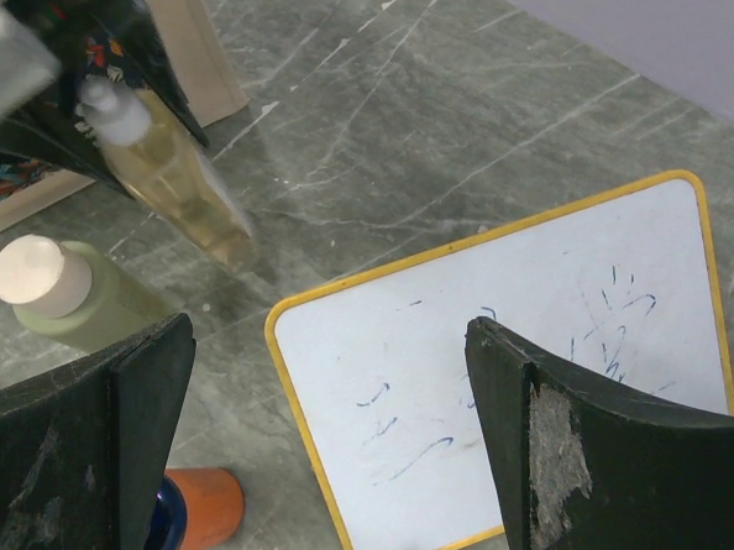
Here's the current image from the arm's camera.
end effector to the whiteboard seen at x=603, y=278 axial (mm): 114
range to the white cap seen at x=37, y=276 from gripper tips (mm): 242
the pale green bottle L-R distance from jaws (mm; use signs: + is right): -177
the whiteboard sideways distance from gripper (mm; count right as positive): 171
